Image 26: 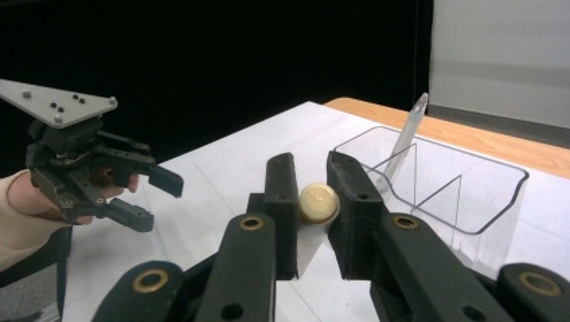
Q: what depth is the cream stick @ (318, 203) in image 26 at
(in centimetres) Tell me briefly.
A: 8.5 cm or so.
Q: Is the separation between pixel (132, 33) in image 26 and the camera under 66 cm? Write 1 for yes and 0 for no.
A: 0
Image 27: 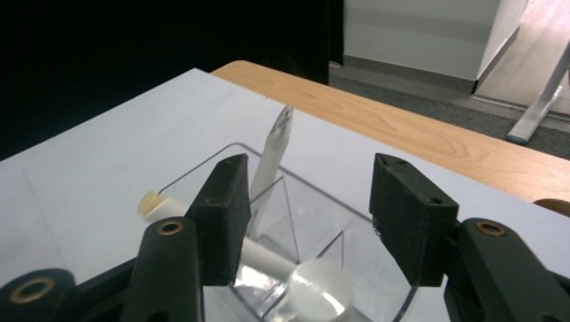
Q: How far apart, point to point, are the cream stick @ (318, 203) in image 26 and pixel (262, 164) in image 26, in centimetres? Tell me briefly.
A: Roughly 39.1 cm in a straight line.
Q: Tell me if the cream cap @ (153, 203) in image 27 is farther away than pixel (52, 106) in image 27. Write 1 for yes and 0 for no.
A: 0
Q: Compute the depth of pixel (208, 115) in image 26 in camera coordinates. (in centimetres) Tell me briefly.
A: Roughly 110.3 cm from the viewpoint.
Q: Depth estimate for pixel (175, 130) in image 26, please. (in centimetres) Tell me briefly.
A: Around 105.6 cm.
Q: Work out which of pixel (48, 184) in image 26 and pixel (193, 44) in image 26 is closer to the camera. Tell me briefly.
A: That's pixel (48, 184) in image 26.
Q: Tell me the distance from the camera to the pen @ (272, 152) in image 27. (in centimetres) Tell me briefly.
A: About 15.4 cm from the camera.
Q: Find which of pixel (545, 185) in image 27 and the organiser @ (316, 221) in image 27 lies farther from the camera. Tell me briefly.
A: Pixel (545, 185) in image 27, it's more distant.
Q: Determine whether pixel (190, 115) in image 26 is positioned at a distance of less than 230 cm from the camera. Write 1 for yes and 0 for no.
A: 1
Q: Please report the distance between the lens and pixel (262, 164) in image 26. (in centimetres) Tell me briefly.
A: 47.3 cm, roughly.
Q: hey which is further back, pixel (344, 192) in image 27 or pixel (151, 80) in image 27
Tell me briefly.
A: I think pixel (151, 80) in image 27.
